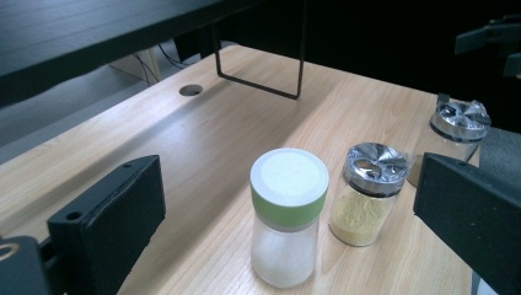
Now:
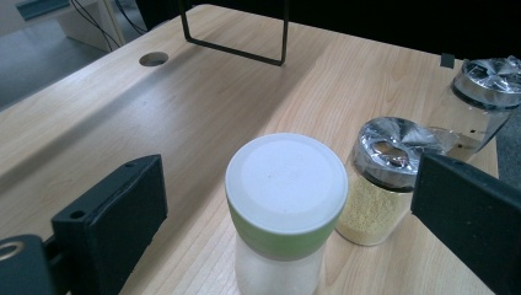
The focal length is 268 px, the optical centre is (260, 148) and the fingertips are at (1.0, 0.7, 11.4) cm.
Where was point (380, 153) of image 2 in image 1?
[361, 167]
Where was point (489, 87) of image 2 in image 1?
[455, 124]
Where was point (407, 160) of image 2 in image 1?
[380, 173]
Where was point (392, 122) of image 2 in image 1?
[372, 146]
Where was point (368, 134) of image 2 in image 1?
[353, 154]
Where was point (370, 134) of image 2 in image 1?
[355, 154]
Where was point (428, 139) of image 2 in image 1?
[397, 159]
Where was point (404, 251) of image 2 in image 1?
[388, 253]
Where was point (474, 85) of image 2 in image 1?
[444, 122]
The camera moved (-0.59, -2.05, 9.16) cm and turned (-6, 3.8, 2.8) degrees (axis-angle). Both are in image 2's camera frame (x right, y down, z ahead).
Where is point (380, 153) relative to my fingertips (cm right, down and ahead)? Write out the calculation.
Same point in image 1: (361, 167)
Lens distortion: small
Without the rotation = (361, 167) rotated by (6, -3.8, -2.8) degrees = (341, 134)
Shift in x = 341 - 380 = -39 px
Pixels from centre = 341 - 260 = 81 px
Depth = (focal length × move right - pixels from centre × move ahead) / shift = (268 × (-0.59) - 81 × 9.16) / (-39) = (-158.12 - 741.96) / (-39) = -900.08 / (-39) = 23.1 cm
Right of the camera = (x - centre x) × depth / focal length = (380 - 260) × 23.1 / 268 = 10.3 cm
Down from the camera = (y - centre y) × depth / focal length = (153 - 148) × 23.1 / 268 = 0.4 cm
From the fingertips = (right, down, depth) - fingertips = (10.3, 0.4, 23.1) - (1.0, 0.7, 11.4) = (9.3, -0.3, 11.7) cm
Between the fingers? no
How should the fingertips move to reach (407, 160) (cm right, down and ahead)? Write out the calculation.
Same point in image 1: (380, 173)
Lens distortion: small
Without the rotation = (380, 173) rotated by (6, -3.8, -2.8) degrees = (359, 139)
Shift in x = 359 - 407 = -48 px
Pixels from centre = 359 - 260 = 99 px
Depth = (focal length × move right - pixels from centre × move ahead) / shift = (268 × (-0.59) - 99 × 9.16) / (-48) = (-158.12 - 906.84) / (-48) = -1064.96 / (-48) = 22.2 cm
Right of the camera = (x - centre x) × depth / focal length = (407 - 260) × 22.2 / 268 = 12.2 cm
Down from the camera = (y - centre y) × depth / focal length = (160 - 148) × 22.2 / 268 = 1.0 cm
From the fingertips = (right, down, depth) - fingertips = (12.2, 1.0, 22.2) - (1.0, 0.7, 11.4) = (11.2, 0.3, 10.8) cm
Between the fingers? no
